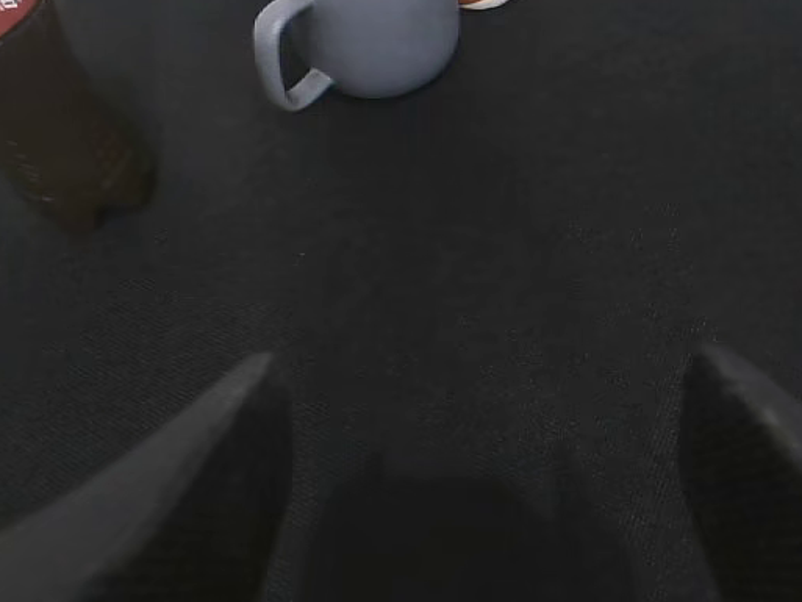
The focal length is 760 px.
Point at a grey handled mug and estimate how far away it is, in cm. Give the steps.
Location: (369, 0)
Edges: (266, 7), (457, 7)
Apparent size = 457 − 266 = 191 px
Physical size ≈ 5.9 cm
Depth = focal length × physical size / apparent size = 760 × 5.9 / 191 = 23.5 cm
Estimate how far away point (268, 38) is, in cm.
21.4
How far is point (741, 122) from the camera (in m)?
0.232
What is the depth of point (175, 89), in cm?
26.2
